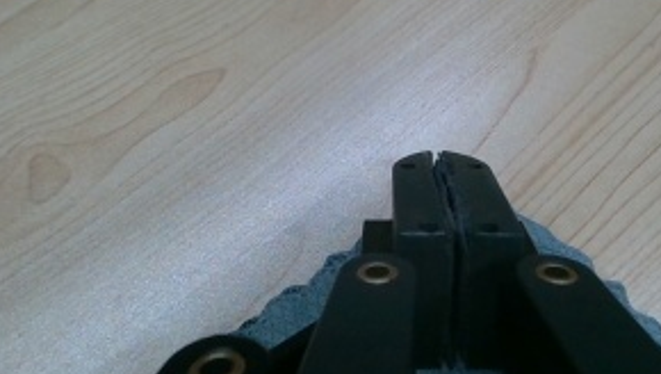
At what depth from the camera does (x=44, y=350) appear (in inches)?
5.21

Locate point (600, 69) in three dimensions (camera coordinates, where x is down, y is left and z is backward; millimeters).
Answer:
(-40, -92, -157)

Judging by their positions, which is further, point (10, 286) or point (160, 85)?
point (160, 85)

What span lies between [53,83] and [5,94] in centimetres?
1.4

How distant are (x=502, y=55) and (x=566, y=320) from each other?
12.0 centimetres

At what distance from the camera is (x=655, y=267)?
0.13m

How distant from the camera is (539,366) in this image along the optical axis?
0.06 m

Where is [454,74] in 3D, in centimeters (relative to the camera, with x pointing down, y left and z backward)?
(-3.7, -4.1, -15.8)

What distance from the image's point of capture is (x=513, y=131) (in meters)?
0.15

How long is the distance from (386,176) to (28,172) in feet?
0.33

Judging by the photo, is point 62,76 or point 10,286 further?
point 62,76

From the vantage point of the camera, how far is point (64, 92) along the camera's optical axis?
159 mm

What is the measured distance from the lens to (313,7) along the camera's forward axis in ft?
0.55

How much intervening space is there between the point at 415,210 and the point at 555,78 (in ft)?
0.32

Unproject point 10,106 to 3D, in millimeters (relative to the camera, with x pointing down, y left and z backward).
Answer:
(-24, 95, -158)

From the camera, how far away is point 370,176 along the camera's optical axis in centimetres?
14.6

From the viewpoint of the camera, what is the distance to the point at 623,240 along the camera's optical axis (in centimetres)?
13.5

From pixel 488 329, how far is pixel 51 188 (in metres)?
0.13

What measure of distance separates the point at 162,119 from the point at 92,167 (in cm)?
2.4

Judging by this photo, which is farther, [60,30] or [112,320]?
[60,30]

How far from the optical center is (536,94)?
0.15 metres
